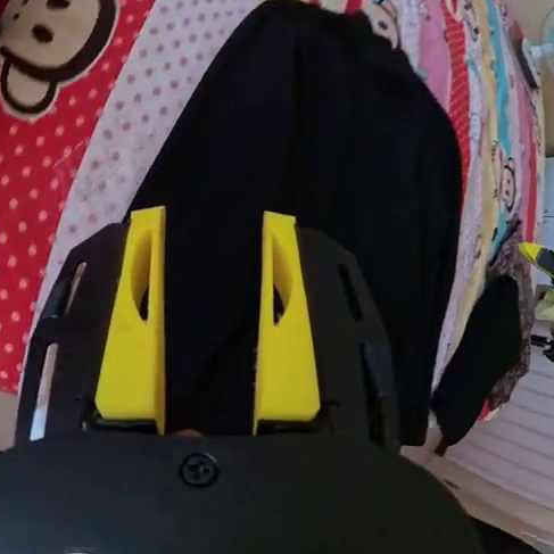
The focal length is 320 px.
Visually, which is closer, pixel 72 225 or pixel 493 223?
pixel 72 225

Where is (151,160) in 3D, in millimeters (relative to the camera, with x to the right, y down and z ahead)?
(-123, -114, 289)

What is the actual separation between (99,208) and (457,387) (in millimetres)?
856

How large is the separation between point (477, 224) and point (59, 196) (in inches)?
33.93

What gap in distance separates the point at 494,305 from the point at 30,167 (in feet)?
3.28

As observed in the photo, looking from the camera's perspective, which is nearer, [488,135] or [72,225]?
[72,225]

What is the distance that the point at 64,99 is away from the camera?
9.05 inches

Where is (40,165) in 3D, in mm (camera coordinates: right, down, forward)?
(-215, -97, 229)

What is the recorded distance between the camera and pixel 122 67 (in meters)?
0.25

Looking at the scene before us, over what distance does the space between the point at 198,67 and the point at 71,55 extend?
140mm

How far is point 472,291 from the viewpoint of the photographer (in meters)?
0.77

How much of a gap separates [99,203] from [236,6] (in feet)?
0.99

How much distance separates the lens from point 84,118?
0.24 metres

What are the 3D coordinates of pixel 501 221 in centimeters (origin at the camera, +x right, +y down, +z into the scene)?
(66.7, -13.2, 83.3)

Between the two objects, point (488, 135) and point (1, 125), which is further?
point (488, 135)

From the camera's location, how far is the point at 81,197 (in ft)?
0.84

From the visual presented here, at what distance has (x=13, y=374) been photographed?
0.24m

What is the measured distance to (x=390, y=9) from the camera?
48.5 cm

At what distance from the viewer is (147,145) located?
0.930 feet

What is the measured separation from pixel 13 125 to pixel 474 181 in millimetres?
890

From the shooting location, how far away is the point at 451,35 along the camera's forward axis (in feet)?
2.09
